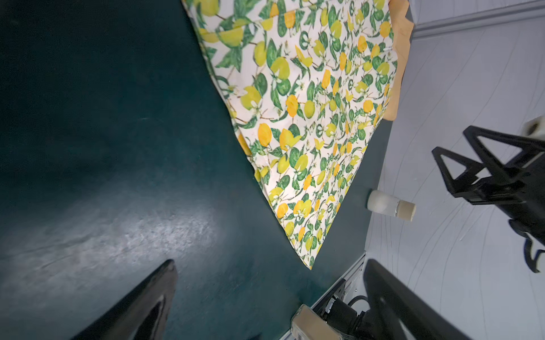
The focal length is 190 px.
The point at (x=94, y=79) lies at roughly 10.7 centimeters from the camera.
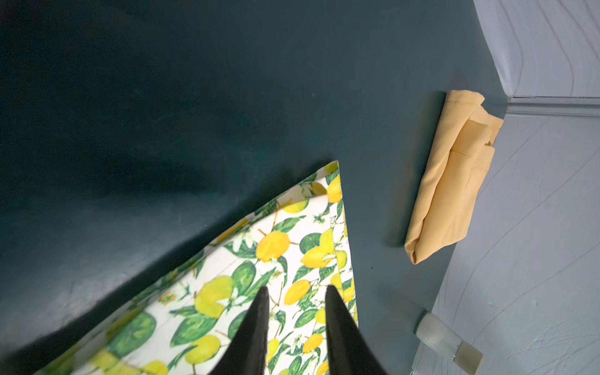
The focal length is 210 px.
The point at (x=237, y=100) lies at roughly 10.8 centimeters from the camera.
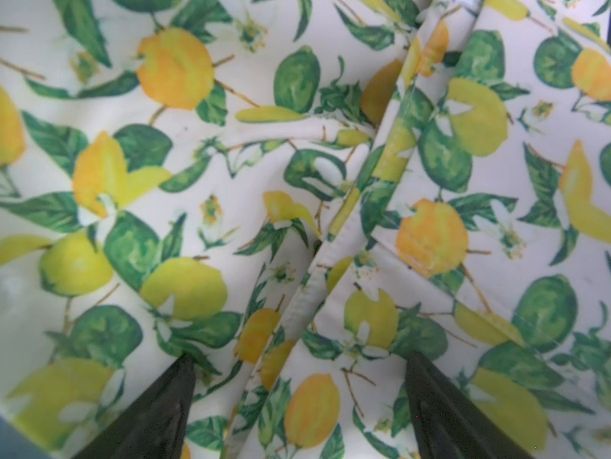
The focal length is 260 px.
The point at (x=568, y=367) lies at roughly 9.6 centimeters from the camera.
